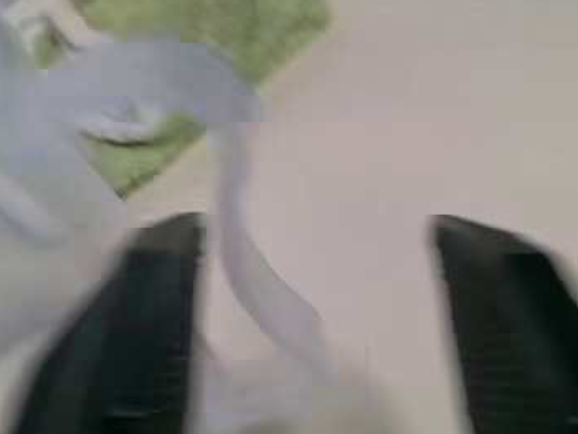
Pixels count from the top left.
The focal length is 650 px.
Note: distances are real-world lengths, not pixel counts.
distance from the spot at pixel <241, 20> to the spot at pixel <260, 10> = 0.9 centimetres
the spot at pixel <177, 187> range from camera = 21.5 centimetres
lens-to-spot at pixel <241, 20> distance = 26.2 centimetres
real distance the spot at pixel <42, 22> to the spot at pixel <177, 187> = 15.3 centimetres
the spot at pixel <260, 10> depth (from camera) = 26.5 centimetres
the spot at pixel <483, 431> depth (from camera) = 8.4 centimetres
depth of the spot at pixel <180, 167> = 22.3 centimetres
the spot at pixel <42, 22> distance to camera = 31.0 centimetres
